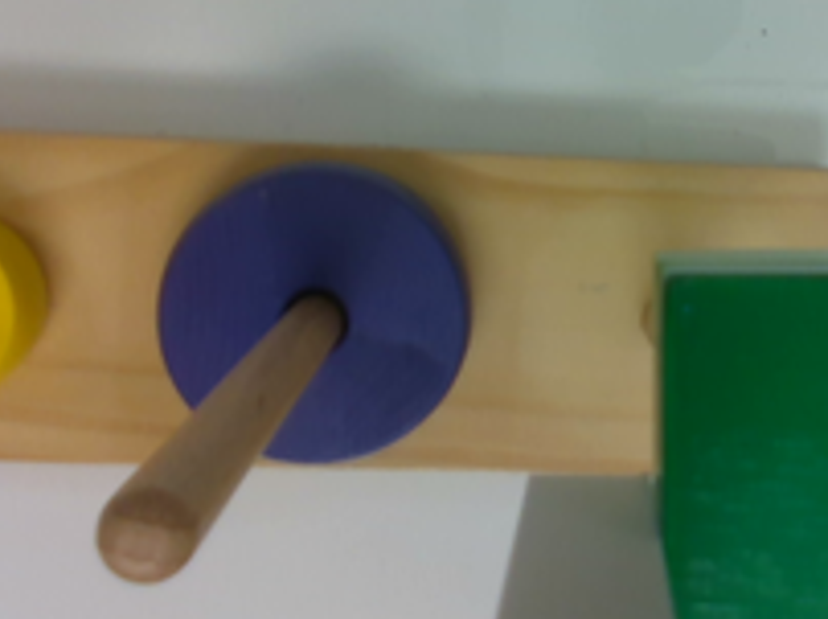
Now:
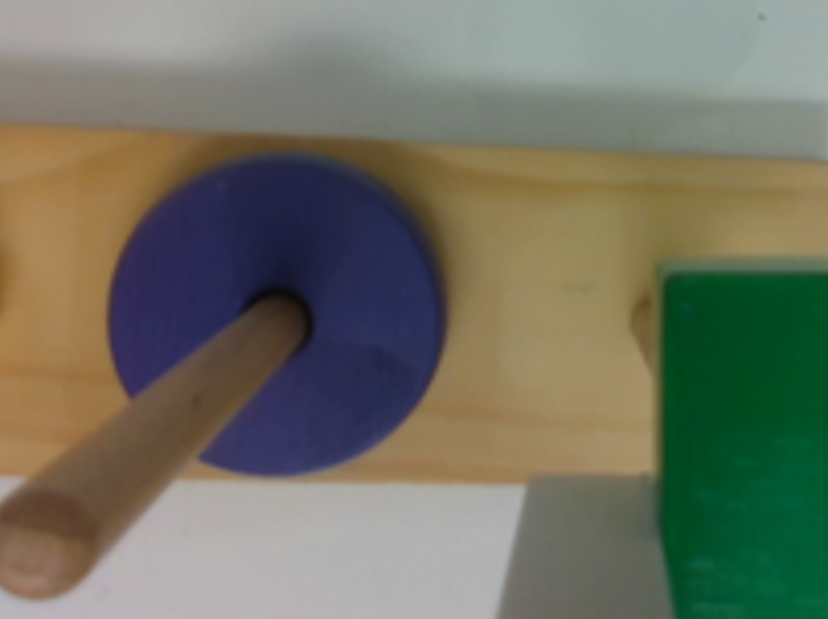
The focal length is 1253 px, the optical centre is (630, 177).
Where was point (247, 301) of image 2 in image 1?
[288, 301]
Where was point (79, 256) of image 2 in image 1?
[128, 258]
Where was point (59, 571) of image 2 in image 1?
[166, 558]
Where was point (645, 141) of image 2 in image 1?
[655, 148]
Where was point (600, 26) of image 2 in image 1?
[613, 41]
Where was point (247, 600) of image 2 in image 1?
[283, 577]
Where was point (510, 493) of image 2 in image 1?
[528, 478]
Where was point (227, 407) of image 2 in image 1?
[285, 406]
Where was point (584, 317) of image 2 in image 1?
[598, 315]
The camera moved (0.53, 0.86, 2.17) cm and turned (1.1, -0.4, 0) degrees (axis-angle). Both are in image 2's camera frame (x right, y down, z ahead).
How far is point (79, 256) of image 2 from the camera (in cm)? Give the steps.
Match in image 1: (128, 258)
Lens distortion: small
Corrected for the turn = (128, 258) rotated by (-1.1, 0.4, 0) degrees = (137, 282)
Shift in x = 137 - 79 = 58 px
Pixels from centre = 137 - 630 = -493 px
Depth = (focal length * move right - pixels from centre * move ahead) / shift = (1253 * 0.53 - (-493) * 2.17) / 58 = (664.09 - (-1069.81)) / 58 = 1733.9 / 58 = 29.9 cm
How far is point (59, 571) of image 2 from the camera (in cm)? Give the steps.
Match in image 1: (166, 558)
Lens distortion: small
Corrected for the turn = (166, 558) rotated by (-1.1, 0.4, 0) degrees = (173, 583)
Shift in x = 173 - 59 = 114 px
Pixels from centre = 173 - 630 = -457 px
Depth = (focal length * move right - pixels from centre * move ahead) / shift = (1253 * 0.53 - (-457) * 2.17) / 114 = (664.09 - (-991.69)) / 114 = 1655.78 / 114 = 14.5 cm
